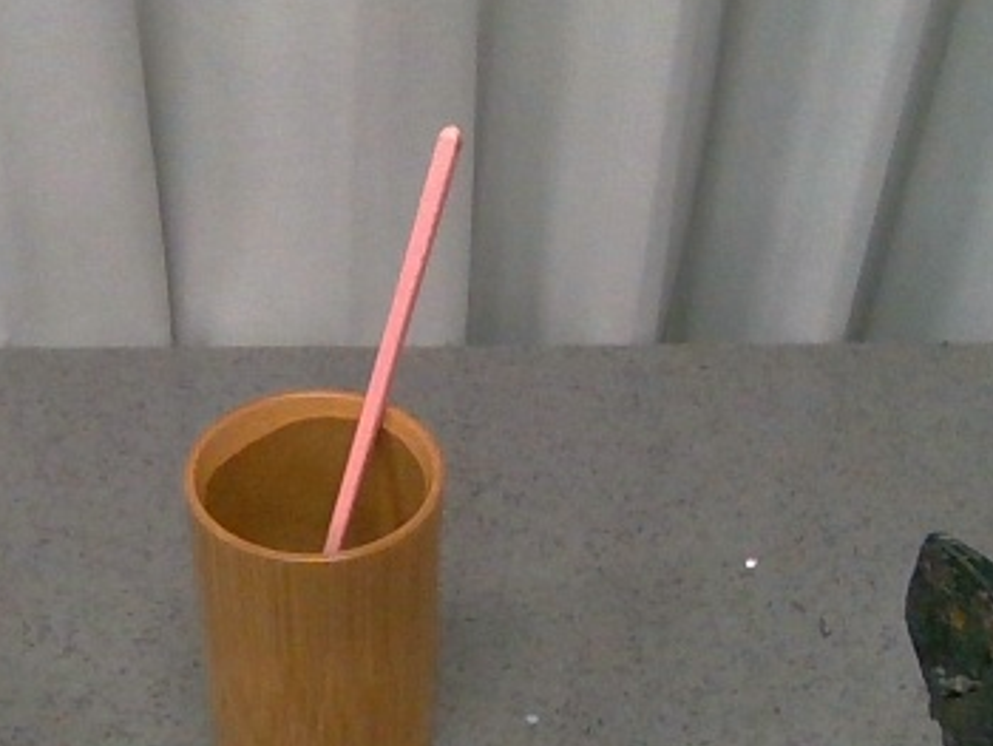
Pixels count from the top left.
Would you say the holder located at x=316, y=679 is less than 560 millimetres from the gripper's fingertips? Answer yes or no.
Yes
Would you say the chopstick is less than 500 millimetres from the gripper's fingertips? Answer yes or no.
Yes
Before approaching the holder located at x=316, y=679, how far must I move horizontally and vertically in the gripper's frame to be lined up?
Left: 13 millimetres, down: 200 millimetres
